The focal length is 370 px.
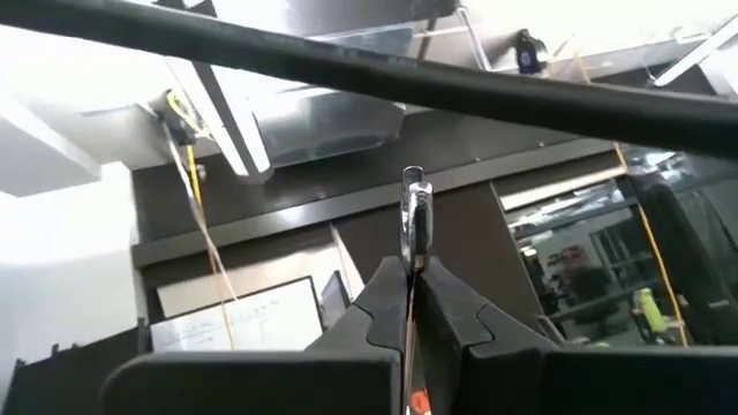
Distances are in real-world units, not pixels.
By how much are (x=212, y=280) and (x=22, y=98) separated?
180.5 centimetres

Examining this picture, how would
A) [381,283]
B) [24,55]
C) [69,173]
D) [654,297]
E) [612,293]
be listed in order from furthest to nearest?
1. [612,293]
2. [69,173]
3. [654,297]
4. [24,55]
5. [381,283]

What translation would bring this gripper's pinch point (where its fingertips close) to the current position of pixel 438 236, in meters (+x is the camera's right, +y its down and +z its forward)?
(0.571, 0.257, 3.396)

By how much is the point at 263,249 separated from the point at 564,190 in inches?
117.70

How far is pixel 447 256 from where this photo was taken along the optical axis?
3449 mm

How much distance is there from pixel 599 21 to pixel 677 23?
0.890 metres

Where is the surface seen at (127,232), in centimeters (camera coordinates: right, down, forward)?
(-205.4, 20.4, 304.9)

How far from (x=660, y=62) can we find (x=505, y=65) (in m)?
1.885

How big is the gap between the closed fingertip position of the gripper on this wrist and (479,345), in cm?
5.1

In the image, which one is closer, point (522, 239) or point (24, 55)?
point (24, 55)

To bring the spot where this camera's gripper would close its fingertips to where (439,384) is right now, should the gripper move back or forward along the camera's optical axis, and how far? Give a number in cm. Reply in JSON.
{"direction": "back", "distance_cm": 3.4}

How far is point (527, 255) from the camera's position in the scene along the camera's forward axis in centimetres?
352.0

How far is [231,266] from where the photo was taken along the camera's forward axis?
334.8 centimetres

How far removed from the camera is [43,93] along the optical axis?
2458 millimetres

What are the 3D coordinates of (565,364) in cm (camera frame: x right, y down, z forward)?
(1.8, 1.5, 3.5)

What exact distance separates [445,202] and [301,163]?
1457 mm

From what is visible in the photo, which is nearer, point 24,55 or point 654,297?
point 24,55

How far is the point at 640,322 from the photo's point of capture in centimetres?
257.9

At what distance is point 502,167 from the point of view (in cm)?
373.8

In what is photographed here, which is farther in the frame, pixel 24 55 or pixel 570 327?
pixel 570 327

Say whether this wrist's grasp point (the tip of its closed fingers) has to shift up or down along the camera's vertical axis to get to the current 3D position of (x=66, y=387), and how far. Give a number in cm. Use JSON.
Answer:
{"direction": "down", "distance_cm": 110.1}

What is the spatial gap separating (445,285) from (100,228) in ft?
12.204

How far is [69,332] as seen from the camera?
268.3 cm

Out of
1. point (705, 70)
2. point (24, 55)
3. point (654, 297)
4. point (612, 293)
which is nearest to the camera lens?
point (24, 55)

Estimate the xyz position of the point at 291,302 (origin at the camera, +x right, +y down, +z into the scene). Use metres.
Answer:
(-0.626, 0.696, 2.730)

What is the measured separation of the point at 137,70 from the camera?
96.79 inches

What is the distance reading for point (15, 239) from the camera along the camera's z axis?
2.875 metres
